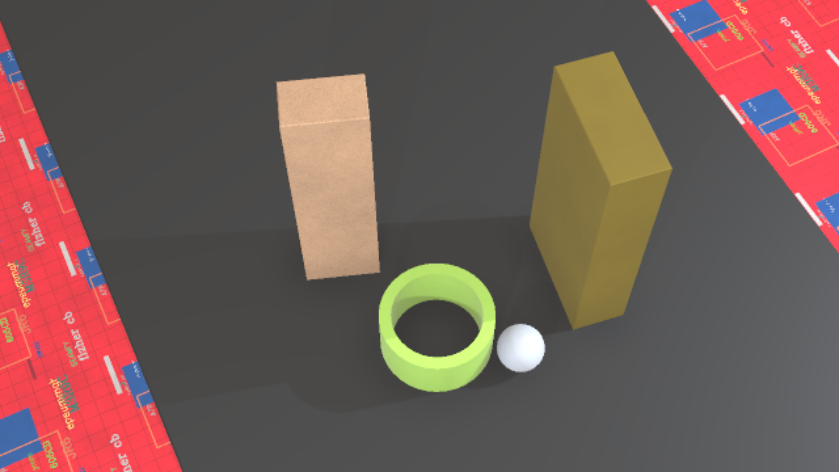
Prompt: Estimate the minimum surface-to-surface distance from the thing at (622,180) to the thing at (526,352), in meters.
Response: 0.03 m

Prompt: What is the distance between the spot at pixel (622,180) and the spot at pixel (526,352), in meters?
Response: 0.21 m

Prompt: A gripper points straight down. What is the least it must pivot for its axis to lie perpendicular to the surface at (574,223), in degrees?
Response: 90°

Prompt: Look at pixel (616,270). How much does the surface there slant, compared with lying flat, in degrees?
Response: 90°

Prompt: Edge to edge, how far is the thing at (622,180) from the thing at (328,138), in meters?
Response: 0.14 m

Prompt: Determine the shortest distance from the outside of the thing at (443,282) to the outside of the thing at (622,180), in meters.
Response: 0.07 m

